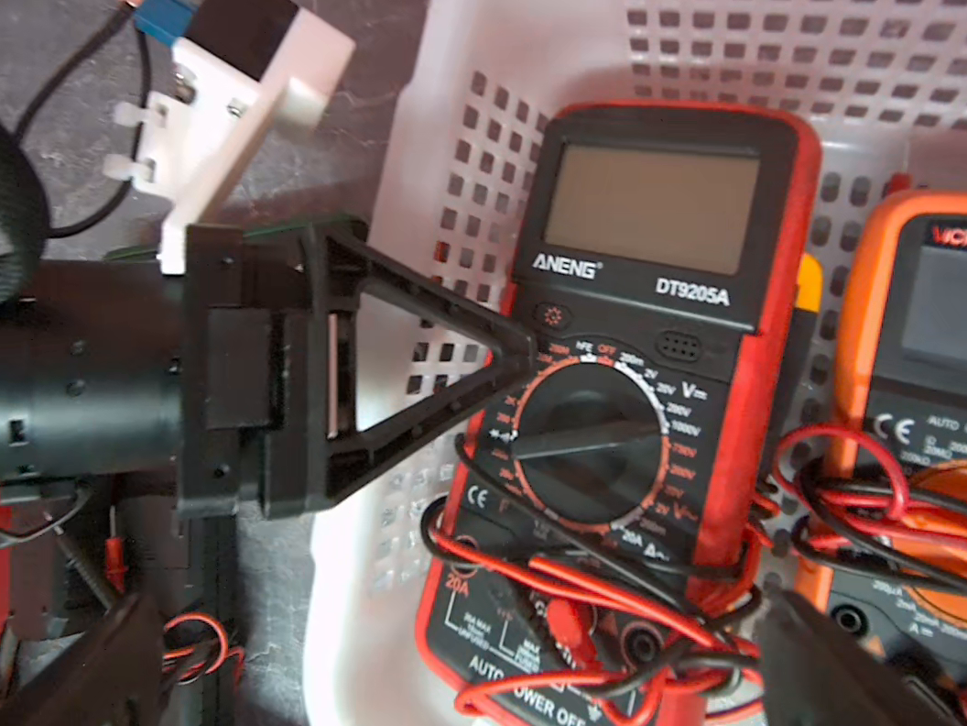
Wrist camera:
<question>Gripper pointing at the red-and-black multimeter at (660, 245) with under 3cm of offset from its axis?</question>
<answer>No.</answer>
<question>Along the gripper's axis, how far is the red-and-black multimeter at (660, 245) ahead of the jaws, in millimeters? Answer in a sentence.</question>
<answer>In the pointing direction, the distance still to close between the jaws and the red-and-black multimeter at (660, 245) is 112mm.</answer>
